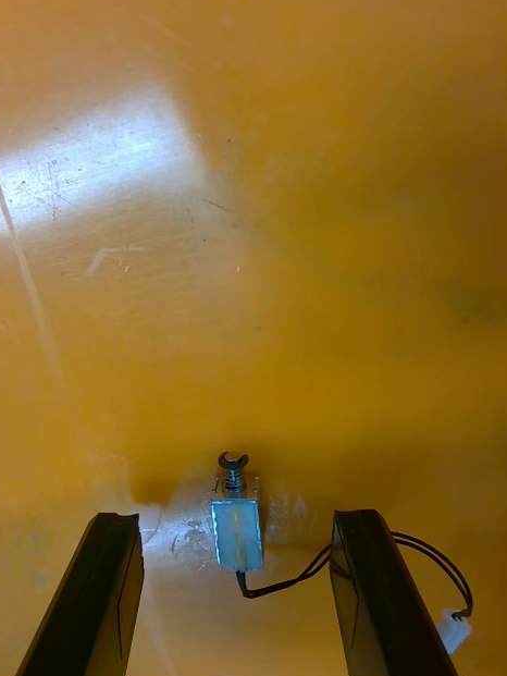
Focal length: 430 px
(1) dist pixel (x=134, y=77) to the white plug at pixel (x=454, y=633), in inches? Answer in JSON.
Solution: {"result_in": 6.4}
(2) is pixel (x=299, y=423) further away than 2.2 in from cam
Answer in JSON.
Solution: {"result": true}
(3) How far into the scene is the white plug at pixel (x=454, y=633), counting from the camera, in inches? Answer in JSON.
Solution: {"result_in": 4.8}
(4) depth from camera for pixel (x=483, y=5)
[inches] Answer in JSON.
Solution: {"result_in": 3.1}
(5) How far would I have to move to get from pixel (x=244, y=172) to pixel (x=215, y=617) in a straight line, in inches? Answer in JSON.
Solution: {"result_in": 4.8}
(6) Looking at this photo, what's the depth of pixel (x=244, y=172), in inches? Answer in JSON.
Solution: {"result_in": 3.5}
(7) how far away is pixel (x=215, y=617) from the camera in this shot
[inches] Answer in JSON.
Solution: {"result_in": 4.9}
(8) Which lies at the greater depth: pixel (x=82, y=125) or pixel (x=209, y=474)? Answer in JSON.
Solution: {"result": "pixel (x=209, y=474)"}
